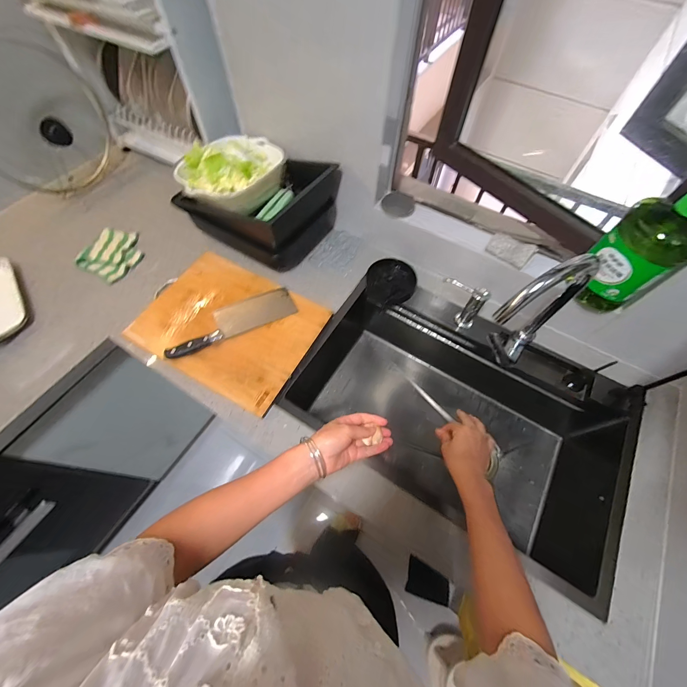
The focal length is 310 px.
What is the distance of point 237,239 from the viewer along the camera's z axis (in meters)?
0.75

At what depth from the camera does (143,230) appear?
2.762 feet

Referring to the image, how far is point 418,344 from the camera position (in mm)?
1214

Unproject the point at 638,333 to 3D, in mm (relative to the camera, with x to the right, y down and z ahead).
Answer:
(595, -21, 624)

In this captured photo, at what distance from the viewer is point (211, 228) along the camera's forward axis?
2.515ft

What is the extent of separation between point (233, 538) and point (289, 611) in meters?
0.12

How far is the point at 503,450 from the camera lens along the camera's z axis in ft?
2.62

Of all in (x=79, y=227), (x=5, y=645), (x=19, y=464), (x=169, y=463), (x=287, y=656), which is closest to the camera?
(x=5, y=645)

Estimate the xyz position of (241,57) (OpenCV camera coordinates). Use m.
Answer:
(-0.213, -0.598, 0.647)

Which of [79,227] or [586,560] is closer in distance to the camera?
[586,560]

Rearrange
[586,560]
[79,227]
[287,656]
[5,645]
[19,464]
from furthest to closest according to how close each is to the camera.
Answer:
[79,227]
[19,464]
[586,560]
[287,656]
[5,645]

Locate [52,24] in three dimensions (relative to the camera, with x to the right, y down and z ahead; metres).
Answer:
(-0.680, -0.744, 0.723)

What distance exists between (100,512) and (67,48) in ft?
4.39

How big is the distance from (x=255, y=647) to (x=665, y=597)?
2.174 ft

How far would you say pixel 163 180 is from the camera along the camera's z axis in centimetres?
97.1

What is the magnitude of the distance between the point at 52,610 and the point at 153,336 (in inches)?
21.56

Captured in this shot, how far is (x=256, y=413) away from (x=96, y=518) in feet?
2.89

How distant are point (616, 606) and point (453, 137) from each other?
0.99 metres

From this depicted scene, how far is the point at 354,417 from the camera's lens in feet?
1.63

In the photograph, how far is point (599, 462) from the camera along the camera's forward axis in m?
0.64

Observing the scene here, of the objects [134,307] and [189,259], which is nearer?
[134,307]

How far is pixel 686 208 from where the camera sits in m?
0.45

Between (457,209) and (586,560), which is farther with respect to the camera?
(457,209)
